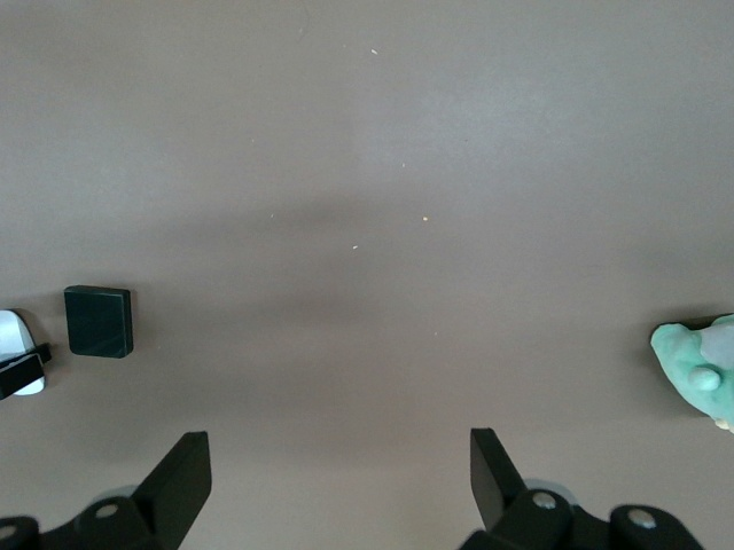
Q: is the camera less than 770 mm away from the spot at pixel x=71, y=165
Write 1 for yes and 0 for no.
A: 1
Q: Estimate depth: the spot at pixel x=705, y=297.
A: That's 48 cm.
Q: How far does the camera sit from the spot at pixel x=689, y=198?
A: That's 46 cm.
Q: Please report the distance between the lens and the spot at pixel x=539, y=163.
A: Close to 46 cm.
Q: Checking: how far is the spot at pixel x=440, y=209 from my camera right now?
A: I'd estimate 48 cm.
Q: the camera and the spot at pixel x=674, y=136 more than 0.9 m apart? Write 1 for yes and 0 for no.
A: 0
